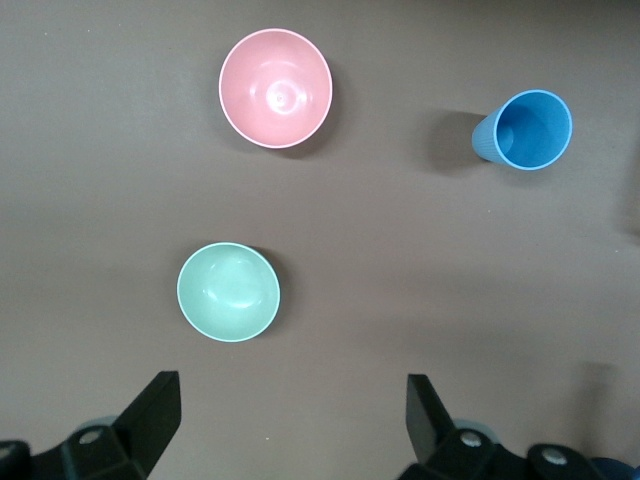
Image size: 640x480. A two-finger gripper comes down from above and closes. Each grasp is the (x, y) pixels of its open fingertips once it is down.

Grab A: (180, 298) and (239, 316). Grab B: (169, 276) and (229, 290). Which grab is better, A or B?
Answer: B

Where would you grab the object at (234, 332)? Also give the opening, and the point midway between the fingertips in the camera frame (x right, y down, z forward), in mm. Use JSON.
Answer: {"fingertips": [[190, 328], [229, 285]], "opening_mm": 86, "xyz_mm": [-158, 93, 542]}

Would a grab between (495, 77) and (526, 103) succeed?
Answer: No

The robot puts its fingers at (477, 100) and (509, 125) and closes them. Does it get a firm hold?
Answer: Yes

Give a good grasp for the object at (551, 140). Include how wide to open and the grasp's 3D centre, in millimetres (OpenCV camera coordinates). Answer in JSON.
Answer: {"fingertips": [[512, 173], [516, 92]], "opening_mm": 90, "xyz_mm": [218, -123, 437]}

